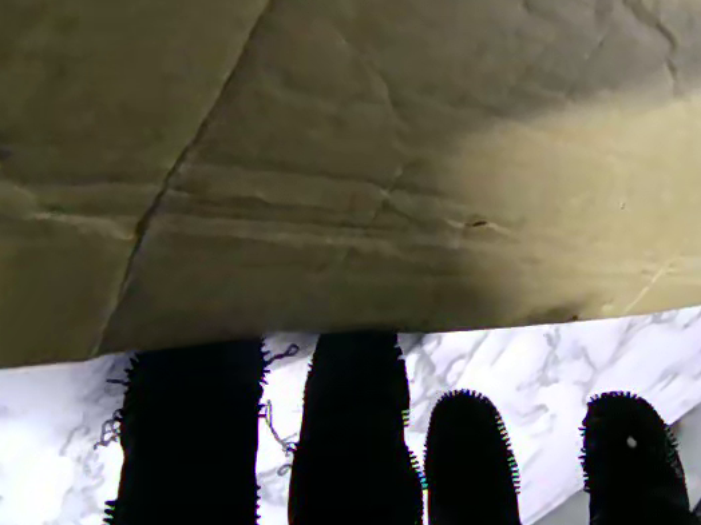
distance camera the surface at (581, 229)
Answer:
The camera is 7.7 inches from the surface at (581, 229).
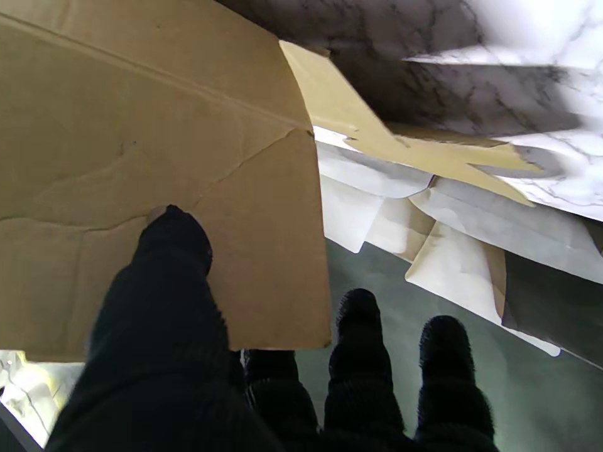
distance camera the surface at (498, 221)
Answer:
The camera is 28.4 inches from the surface at (498, 221).
